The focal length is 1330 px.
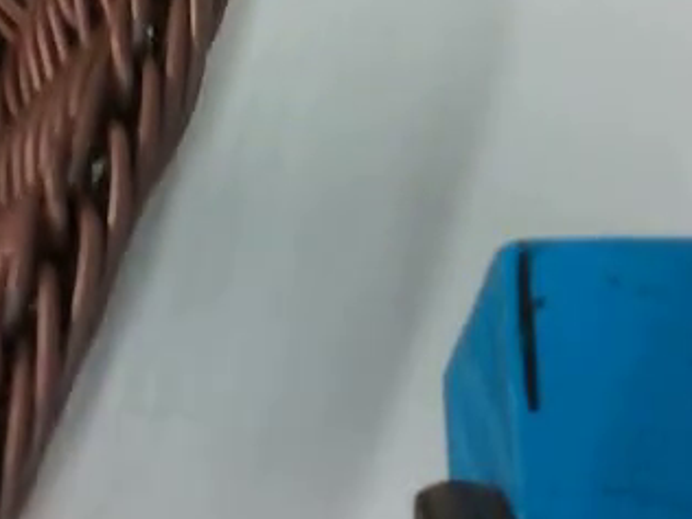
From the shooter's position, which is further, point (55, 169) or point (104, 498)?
point (104, 498)

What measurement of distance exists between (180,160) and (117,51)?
0.068m

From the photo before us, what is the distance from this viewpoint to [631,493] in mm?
109

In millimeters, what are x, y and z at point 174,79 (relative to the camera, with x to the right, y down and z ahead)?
(-25, -26, 191)

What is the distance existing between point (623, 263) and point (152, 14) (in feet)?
0.324

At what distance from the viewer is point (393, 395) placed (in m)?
0.247

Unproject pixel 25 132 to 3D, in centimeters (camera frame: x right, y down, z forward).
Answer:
(-5.1, -2.0, 20.8)

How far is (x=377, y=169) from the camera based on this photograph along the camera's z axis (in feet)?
0.850

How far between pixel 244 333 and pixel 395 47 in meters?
0.066

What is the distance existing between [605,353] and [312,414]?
0.136m

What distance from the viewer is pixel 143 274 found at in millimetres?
251

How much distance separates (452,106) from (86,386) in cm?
8.9

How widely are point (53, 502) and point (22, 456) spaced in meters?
0.067

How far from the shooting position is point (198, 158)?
0.258 metres

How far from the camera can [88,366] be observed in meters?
0.246

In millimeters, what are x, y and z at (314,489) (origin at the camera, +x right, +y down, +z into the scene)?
(-6, 41, 242)

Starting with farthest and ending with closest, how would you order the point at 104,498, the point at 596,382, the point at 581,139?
the point at 581,139 > the point at 104,498 > the point at 596,382

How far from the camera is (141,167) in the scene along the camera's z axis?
0.614 ft

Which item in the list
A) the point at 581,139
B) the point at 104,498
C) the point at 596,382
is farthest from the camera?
the point at 581,139

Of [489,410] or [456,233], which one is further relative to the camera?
[456,233]

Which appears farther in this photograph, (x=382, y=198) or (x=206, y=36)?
(x=382, y=198)

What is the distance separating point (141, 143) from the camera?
0.615ft

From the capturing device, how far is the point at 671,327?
0.115 meters
